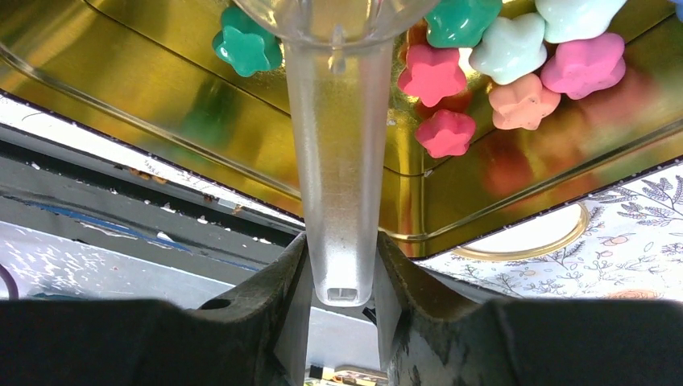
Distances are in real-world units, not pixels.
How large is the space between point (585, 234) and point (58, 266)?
0.525 meters

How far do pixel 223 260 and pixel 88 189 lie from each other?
0.122 m

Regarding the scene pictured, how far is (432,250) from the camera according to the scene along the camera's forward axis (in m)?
0.154

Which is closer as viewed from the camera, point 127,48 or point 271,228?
point 127,48

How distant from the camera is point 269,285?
8.7 cm

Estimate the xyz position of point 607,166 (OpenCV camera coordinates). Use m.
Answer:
(0.086, -0.010, 0.112)

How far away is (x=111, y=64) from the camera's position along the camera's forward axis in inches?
4.71

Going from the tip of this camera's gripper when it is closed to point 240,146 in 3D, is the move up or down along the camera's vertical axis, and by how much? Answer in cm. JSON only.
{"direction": "up", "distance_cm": 3.9}

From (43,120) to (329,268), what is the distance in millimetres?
195

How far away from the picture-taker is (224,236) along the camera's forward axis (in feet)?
0.946

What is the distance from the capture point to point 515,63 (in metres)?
0.113

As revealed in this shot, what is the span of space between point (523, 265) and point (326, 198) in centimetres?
22.6

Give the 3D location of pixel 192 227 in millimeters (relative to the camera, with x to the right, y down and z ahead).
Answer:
(-123, 25, 280)

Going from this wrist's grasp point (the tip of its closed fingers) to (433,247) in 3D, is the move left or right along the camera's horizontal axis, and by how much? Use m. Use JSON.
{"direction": "right", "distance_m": 0.040}

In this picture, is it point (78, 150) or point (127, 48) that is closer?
point (127, 48)

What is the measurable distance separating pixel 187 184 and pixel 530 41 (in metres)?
0.207

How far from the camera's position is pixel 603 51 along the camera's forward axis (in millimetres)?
106

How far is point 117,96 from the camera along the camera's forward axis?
11.8 cm

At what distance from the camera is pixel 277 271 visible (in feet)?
0.322

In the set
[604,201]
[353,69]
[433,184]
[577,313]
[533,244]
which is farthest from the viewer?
[533,244]

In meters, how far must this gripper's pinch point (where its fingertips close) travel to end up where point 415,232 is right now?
0.036

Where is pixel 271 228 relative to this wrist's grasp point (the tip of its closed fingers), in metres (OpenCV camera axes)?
(-0.060, 0.008, 0.140)

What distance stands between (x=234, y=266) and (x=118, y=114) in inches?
9.18

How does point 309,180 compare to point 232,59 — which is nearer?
point 309,180

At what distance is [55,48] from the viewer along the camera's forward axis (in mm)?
110

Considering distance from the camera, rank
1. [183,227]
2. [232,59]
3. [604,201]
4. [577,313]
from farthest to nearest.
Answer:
1. [183,227]
2. [604,201]
3. [232,59]
4. [577,313]

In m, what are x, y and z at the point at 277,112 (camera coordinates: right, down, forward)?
(-0.030, -0.038, 0.155)
